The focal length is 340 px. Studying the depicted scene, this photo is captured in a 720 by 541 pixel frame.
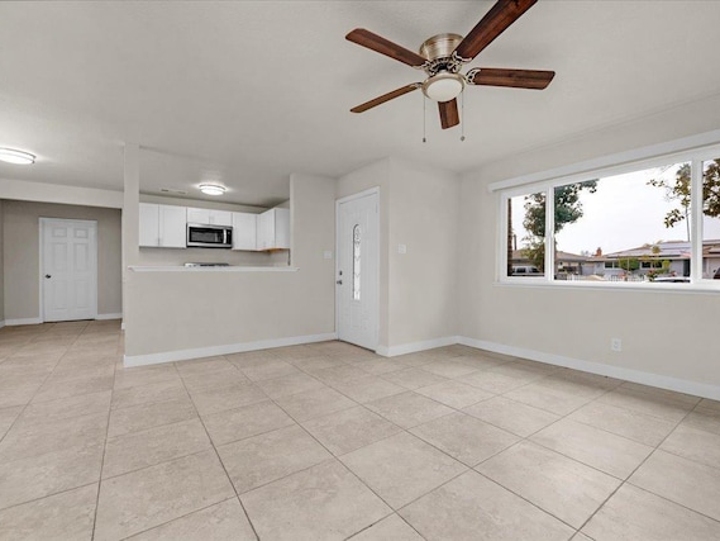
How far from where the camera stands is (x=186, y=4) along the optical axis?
1804mm

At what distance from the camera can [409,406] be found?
259cm

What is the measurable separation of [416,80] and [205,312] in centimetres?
343

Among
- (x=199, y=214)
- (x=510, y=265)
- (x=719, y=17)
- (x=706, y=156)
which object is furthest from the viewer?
(x=199, y=214)

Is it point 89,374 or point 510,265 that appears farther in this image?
point 510,265

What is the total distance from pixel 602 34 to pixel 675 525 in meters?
2.51

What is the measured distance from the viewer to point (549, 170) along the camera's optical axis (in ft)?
11.9

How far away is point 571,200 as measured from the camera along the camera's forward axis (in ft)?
12.1

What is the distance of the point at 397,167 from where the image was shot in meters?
4.15

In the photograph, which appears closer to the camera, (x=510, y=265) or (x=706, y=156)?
(x=706, y=156)

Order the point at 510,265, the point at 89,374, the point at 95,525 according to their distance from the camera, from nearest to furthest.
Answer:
the point at 95,525
the point at 89,374
the point at 510,265

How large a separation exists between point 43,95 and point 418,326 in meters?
4.20

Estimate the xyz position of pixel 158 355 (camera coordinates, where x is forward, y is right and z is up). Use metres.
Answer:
(3.86, -2.24, -0.95)

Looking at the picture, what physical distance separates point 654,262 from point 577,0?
2475 millimetres

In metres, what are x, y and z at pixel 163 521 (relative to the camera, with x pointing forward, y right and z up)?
(1.44, -0.81, -1.05)

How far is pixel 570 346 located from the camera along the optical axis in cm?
350

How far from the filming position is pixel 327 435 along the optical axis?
215 cm

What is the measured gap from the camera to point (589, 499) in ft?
5.01

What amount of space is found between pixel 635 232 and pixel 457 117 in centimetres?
224

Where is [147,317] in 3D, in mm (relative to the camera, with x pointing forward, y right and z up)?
(3827, -2341, -519)

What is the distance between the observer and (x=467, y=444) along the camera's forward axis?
202 cm

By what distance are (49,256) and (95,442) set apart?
20.9 feet

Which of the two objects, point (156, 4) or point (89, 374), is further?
point (89, 374)
